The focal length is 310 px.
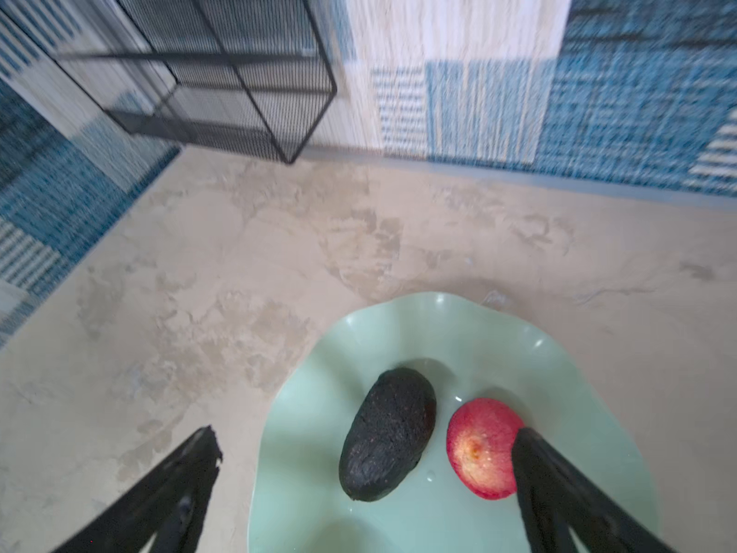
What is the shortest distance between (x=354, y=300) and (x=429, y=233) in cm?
11.1

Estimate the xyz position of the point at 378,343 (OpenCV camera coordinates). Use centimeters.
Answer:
(0.8, 5.2, 25.9)

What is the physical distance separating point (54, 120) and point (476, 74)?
616 mm

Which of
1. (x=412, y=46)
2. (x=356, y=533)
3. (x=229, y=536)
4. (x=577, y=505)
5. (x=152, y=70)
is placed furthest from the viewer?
(x=152, y=70)

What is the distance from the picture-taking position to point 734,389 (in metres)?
0.223

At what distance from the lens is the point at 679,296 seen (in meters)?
0.262

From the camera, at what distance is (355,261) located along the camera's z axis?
357 mm

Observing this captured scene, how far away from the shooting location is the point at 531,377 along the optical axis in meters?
0.213

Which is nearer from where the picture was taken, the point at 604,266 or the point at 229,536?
the point at 229,536

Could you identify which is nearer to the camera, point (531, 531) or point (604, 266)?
point (531, 531)

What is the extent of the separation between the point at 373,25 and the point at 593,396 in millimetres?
379

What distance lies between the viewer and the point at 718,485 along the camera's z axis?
0.660 ft

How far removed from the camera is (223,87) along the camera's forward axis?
0.474 metres

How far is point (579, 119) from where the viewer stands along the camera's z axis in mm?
322

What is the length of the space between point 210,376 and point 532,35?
0.443 meters

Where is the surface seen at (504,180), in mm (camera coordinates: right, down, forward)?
(161, -106, 369)

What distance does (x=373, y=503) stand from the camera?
0.236 metres
